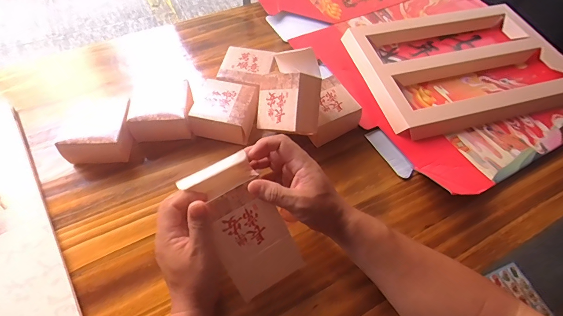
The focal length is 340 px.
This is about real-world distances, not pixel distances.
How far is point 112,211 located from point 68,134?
5.26 inches

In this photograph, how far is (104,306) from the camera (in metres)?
0.419

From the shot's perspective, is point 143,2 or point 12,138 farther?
point 143,2

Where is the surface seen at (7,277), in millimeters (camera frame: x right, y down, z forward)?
(-342, 150, 435)

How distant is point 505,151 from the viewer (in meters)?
0.542

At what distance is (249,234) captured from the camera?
388 millimetres

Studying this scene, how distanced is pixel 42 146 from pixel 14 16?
7.022ft

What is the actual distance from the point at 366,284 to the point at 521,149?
0.356m

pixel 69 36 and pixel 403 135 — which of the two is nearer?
pixel 403 135

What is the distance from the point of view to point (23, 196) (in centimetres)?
49.6

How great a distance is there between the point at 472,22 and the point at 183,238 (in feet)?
2.433

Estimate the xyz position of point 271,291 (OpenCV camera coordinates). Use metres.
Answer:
(-0.013, 0.175, 0.446)

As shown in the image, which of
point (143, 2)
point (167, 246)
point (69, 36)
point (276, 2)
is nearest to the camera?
point (167, 246)

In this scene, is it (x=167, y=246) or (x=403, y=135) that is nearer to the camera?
(x=167, y=246)

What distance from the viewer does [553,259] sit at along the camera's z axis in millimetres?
1197

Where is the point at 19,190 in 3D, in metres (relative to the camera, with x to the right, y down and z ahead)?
(-0.381, 0.047, 0.502)

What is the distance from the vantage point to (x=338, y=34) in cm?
70.9

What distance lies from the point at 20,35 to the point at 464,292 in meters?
2.486

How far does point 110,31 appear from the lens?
198.6 centimetres

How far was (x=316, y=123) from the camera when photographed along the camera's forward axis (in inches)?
19.76

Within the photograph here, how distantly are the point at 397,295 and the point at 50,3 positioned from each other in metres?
2.671

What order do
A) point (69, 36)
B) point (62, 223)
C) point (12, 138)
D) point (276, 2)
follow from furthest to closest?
point (69, 36) > point (276, 2) > point (12, 138) > point (62, 223)

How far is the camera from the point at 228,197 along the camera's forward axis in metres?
0.378
